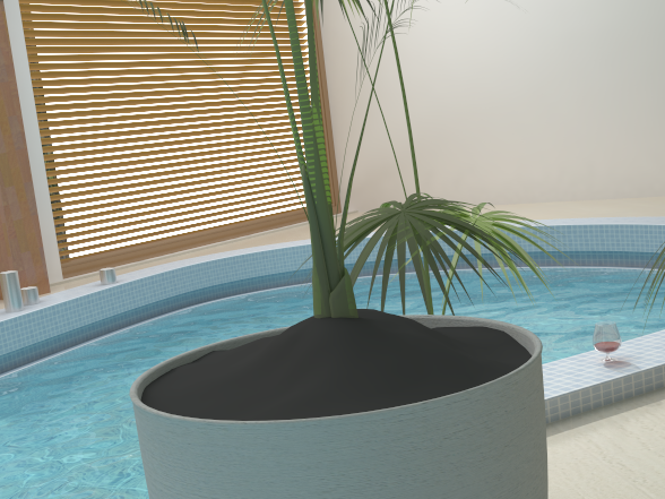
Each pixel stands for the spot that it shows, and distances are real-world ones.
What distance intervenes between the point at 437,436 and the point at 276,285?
23.2ft

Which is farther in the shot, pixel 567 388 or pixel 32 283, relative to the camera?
pixel 32 283

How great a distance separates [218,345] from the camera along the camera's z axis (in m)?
1.86

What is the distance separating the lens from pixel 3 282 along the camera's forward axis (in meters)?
6.37

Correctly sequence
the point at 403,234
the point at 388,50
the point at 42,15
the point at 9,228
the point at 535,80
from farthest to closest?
the point at 388,50 > the point at 535,80 > the point at 42,15 > the point at 9,228 > the point at 403,234

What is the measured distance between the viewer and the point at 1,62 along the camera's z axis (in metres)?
7.46

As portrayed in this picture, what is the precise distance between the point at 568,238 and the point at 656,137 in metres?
2.47

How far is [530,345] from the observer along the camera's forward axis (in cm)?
162

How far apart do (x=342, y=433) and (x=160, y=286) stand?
252 inches

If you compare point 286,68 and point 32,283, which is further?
point 286,68

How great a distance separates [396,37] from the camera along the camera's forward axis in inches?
432

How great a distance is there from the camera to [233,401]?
1508 millimetres

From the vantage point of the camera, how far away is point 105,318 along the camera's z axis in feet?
23.5

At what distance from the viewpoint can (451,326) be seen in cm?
185

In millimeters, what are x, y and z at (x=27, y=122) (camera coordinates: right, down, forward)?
(-2405, -997, 7984)

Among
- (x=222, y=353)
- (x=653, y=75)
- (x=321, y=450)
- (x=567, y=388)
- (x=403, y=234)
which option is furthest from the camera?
(x=653, y=75)

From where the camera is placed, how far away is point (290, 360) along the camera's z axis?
1.55m

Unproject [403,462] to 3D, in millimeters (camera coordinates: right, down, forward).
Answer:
(94, 282, 1317)

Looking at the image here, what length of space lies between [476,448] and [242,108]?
966 centimetres

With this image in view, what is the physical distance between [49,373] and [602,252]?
13.5 feet

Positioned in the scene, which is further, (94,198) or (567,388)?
(94,198)

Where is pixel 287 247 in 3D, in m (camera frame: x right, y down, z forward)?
(-0.37, -0.02, 8.28)

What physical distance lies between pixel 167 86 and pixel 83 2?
1.21m
